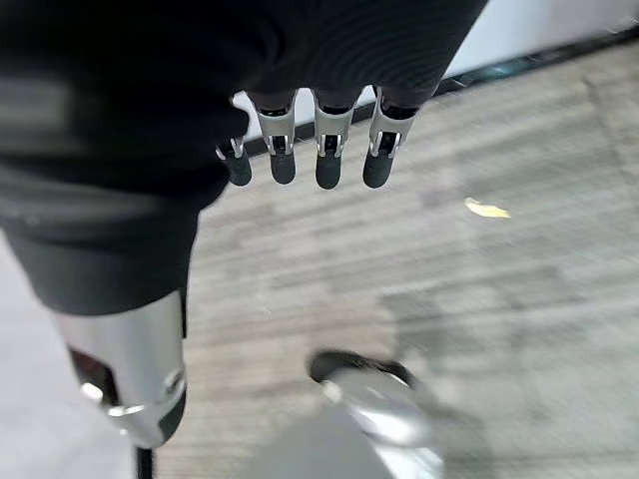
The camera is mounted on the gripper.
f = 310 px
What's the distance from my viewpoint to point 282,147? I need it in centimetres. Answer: 16.8 centimetres
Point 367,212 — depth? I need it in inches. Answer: 27.4 inches
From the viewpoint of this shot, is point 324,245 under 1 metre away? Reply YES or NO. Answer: YES
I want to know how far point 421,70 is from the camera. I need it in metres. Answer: 0.085 metres
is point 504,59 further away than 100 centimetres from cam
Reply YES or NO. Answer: NO
